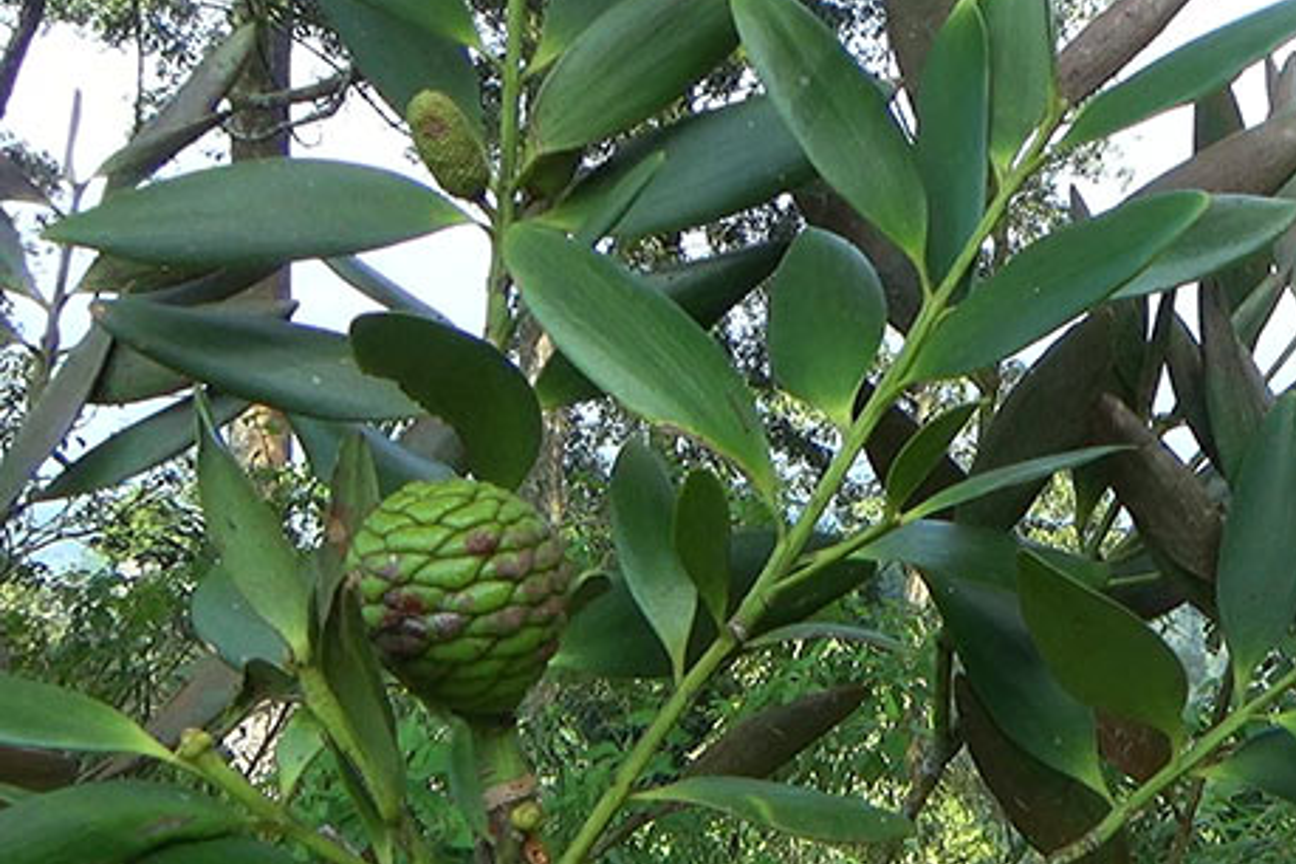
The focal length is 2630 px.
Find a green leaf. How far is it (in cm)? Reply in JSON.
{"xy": [261, 216], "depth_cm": 79.0}
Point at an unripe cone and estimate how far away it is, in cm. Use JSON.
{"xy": [461, 594], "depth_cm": 71.6}
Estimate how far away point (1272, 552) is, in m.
0.791
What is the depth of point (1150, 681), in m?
0.774
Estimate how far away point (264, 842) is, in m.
0.725
